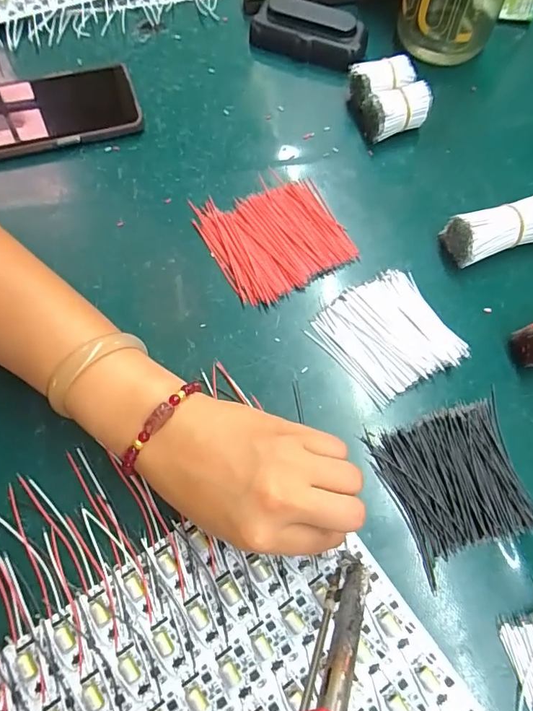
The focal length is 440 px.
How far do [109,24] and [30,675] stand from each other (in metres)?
0.53

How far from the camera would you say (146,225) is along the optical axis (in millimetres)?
366

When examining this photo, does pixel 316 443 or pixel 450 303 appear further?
pixel 450 303

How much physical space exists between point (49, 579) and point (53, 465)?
2.71 inches

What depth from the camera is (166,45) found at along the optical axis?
1.441 ft

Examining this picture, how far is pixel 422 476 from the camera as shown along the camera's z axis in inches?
11.42

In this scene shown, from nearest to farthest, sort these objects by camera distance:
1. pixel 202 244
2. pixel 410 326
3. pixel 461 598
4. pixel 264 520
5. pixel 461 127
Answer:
pixel 264 520
pixel 461 598
pixel 410 326
pixel 202 244
pixel 461 127

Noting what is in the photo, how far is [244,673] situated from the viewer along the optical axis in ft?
0.81

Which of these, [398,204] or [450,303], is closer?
[450,303]

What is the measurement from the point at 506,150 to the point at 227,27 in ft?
0.95

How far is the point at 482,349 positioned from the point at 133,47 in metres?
0.42

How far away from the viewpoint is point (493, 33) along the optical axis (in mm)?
433

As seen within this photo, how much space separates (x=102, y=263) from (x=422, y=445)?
27.2 centimetres

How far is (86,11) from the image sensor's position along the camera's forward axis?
44.4 cm

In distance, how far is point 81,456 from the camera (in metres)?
0.29

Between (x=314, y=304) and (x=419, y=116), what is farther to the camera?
(x=419, y=116)

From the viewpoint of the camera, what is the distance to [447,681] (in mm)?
247

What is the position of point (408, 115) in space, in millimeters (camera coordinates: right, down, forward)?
(119, -200, 381)

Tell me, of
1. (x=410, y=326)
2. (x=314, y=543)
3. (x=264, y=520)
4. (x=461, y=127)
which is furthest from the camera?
(x=461, y=127)

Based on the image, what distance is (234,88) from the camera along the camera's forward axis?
423 millimetres

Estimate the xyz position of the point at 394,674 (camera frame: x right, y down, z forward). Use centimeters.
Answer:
(7.5, 18.7, 24.7)

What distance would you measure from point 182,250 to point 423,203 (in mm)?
202

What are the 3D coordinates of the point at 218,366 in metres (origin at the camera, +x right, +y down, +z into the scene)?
(-0.034, 0.008, 0.319)
